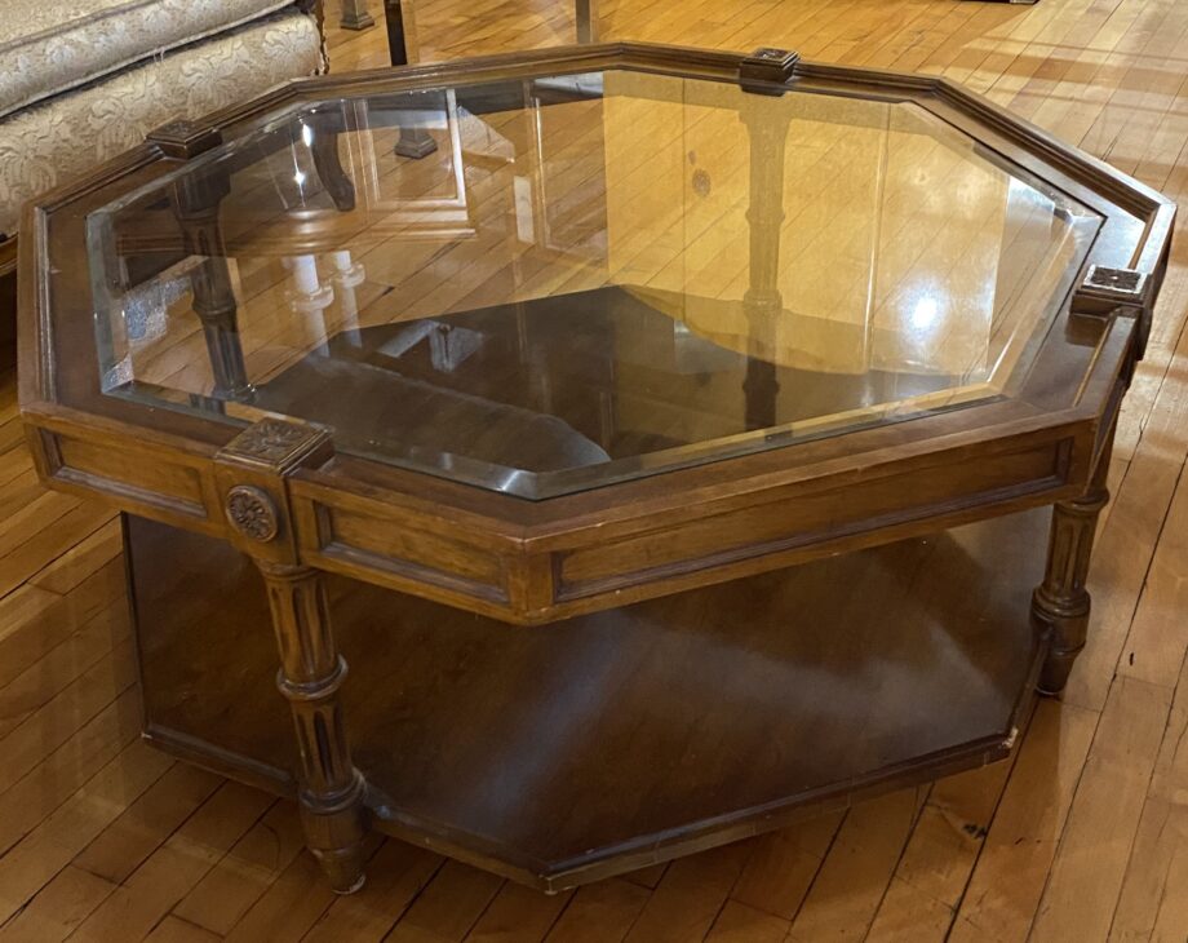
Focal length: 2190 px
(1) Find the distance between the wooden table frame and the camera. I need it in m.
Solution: 1.56 m.
